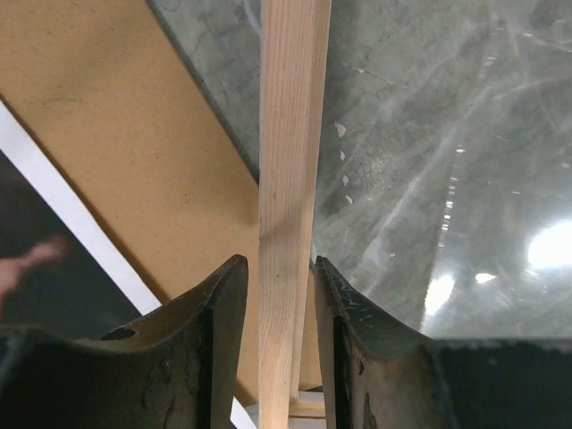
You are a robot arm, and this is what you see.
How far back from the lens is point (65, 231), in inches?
The camera is 6.8 in from point (65, 231).
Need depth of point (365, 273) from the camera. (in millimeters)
The depth is 180 mm.
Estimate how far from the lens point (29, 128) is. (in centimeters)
Estimated at 15.0 cm.
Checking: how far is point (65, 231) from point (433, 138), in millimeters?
That's roughly 161 mm.
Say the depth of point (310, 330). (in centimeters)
Close to 19.7 cm.
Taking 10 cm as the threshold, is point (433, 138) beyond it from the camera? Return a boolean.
true
